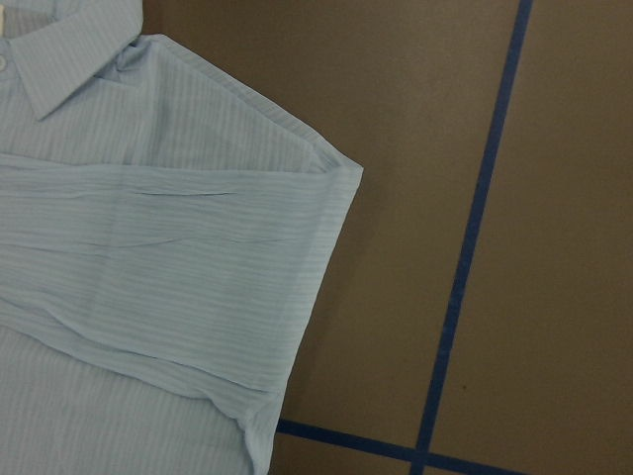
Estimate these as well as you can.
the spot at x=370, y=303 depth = 34.0 centimetres.
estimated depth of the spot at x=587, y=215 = 35.0 centimetres.
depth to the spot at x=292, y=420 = 33.3 centimetres.
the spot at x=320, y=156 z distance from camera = 34.3 centimetres.
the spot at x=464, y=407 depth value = 33.7 centimetres.
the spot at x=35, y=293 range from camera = 32.9 centimetres.
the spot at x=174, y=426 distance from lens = 32.6 centimetres.
